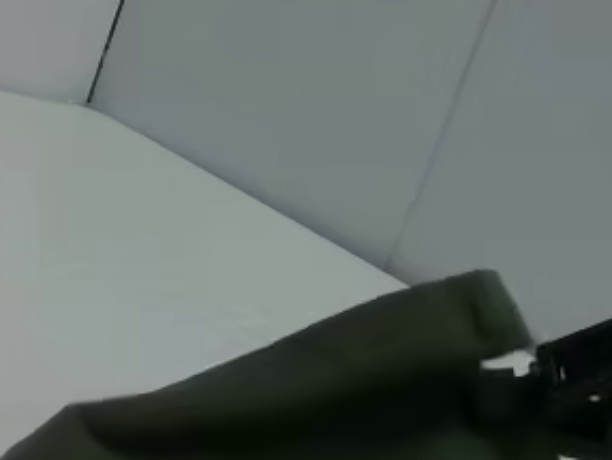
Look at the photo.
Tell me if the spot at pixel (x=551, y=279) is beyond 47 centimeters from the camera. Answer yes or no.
Yes.
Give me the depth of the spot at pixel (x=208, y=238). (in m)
0.940 meters.
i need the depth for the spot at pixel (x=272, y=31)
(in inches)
44.5 inches.
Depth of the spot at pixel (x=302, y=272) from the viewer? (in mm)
948 millimeters.
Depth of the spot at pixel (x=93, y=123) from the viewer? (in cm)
117.6 centimeters.
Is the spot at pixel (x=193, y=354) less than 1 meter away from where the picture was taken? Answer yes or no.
Yes.
